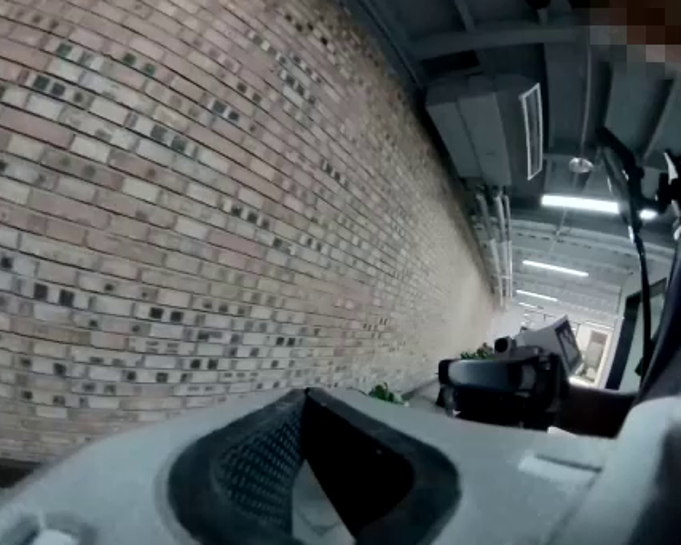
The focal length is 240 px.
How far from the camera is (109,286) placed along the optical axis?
0.525 metres

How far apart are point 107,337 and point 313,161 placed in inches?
41.54

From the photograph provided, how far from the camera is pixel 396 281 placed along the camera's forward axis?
5.929 ft

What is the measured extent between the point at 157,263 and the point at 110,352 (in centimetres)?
33.9

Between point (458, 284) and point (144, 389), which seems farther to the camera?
point (458, 284)

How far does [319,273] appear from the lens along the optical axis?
3.914 feet

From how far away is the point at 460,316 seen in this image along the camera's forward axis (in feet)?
12.472

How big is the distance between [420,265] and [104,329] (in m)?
2.125

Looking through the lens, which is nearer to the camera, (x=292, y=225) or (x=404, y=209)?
(x=292, y=225)

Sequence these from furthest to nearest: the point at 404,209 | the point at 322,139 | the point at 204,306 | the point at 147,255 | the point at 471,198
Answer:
the point at 471,198 > the point at 404,209 > the point at 322,139 > the point at 204,306 > the point at 147,255

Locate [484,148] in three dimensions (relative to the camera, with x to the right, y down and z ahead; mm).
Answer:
(1183, -992, 1715)

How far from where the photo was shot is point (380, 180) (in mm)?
1435

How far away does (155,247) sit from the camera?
0.618 meters

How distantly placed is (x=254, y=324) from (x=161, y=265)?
451mm

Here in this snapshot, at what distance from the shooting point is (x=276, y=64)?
0.777 meters

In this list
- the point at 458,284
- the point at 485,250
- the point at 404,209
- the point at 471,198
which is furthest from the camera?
the point at 485,250

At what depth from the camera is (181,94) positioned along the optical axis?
1.838 ft

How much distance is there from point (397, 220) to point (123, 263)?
157.4 cm

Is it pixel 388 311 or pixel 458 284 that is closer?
pixel 388 311

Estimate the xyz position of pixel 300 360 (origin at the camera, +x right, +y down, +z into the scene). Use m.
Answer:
(-0.206, 0.473, 1.215)

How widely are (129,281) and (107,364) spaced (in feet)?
0.970

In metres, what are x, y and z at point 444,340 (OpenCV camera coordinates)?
(1.527, 0.982, 3.363)

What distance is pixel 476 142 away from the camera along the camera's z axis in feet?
5.518
